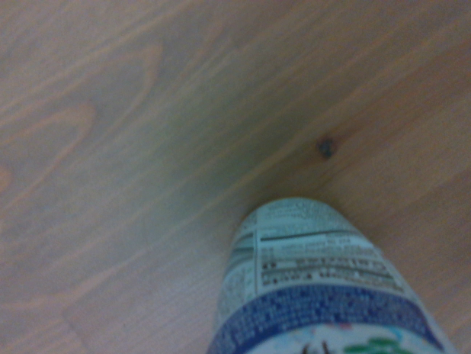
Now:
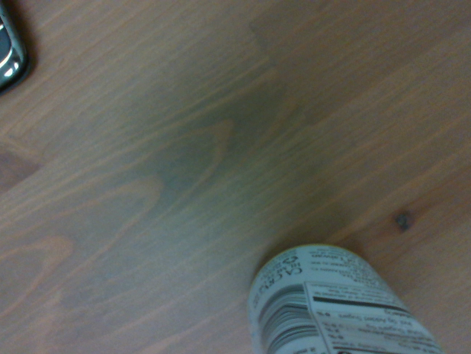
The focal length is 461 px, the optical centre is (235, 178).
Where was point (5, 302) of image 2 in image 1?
out of view
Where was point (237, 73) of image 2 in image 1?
out of view
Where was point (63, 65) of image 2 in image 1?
out of view
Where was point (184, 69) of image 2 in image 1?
out of view
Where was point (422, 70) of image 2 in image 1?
out of view
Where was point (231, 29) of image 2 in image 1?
out of view
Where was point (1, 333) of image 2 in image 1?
out of view
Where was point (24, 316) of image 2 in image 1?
out of view
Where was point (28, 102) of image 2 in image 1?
out of view
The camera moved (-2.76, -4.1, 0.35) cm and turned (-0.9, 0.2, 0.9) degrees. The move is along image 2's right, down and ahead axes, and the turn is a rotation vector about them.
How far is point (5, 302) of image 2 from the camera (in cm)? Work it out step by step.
In image 1: out of view, so can't triangulate
Estimated depth ~ 21.2 cm
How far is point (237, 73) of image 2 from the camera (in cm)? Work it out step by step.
In image 1: out of view, so can't triangulate
Estimated depth ~ 19.6 cm
